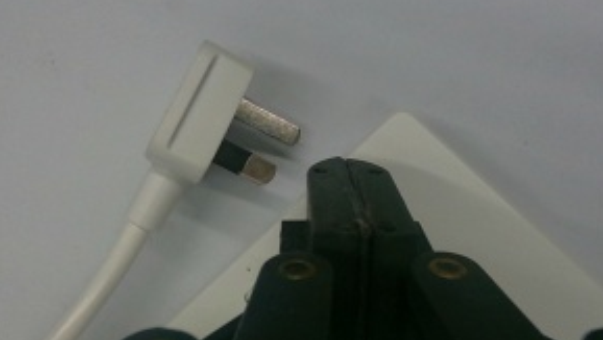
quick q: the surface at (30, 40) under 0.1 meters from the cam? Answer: nope
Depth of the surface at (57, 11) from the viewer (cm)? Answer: approx. 17.0 centimeters
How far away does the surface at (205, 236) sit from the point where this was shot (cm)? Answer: approx. 14.1 centimeters
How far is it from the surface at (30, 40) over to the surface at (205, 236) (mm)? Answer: approx. 103 millimeters
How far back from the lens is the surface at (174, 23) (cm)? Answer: approx. 16.1 centimeters
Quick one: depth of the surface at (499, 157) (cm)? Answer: approx. 13.3 centimeters
